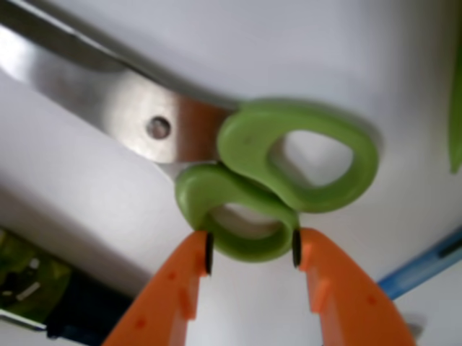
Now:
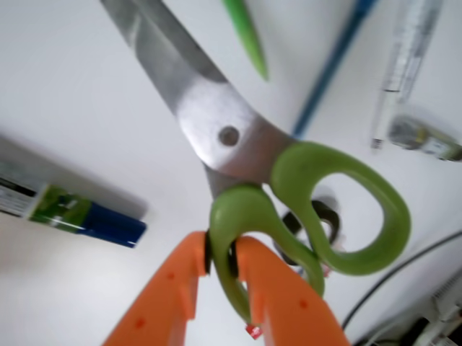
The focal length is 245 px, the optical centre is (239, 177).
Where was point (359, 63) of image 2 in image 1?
out of view
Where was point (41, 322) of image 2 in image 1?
out of view
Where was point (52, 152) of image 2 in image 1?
[21, 185]
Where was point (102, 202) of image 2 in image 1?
[94, 268]
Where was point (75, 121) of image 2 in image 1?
[74, 148]
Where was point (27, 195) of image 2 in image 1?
out of view
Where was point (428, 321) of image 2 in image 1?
out of view
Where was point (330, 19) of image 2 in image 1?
out of view
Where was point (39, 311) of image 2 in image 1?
out of view
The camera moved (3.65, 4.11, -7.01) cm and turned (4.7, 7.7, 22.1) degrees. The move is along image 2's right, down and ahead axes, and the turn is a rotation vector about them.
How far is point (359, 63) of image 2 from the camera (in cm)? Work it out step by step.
Same point in image 1: out of view, so can't triangulate
Depth by eye ≈ 16.7 cm
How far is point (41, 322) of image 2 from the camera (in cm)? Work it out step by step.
Same point in image 1: out of view, so can't triangulate
Depth by eye ≈ 16.4 cm
